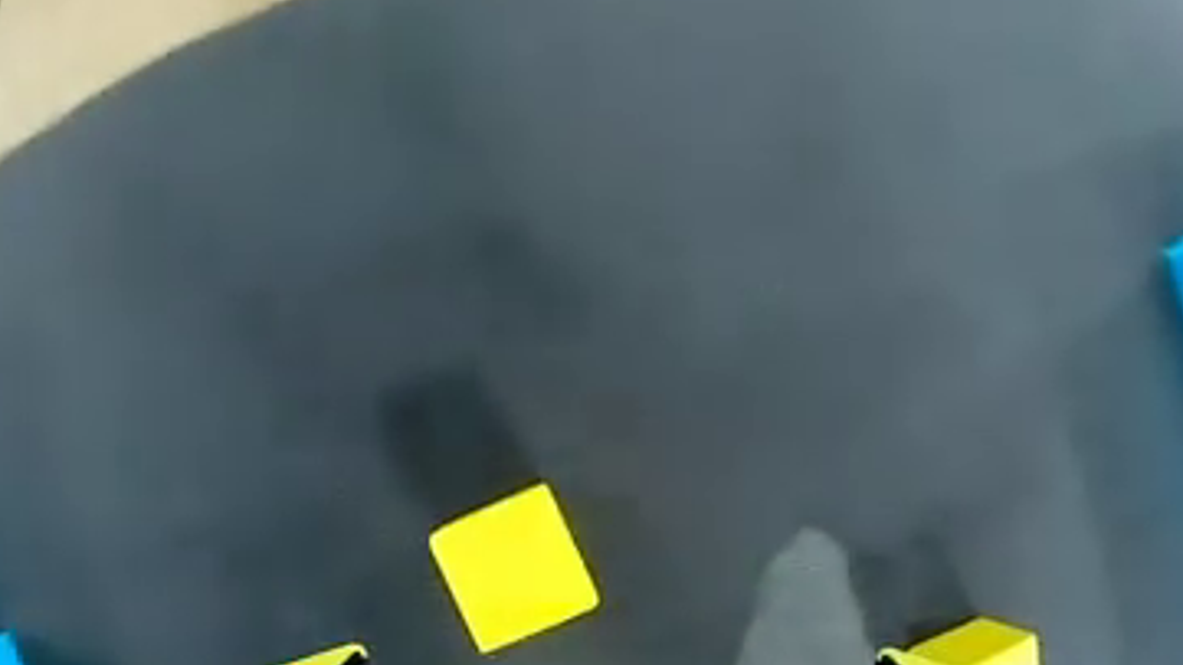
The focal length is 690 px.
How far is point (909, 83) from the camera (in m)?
0.208
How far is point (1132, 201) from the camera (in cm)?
21.6
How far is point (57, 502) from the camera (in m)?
0.168
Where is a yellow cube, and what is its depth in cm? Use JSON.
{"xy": [509, 565], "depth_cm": 15.3}
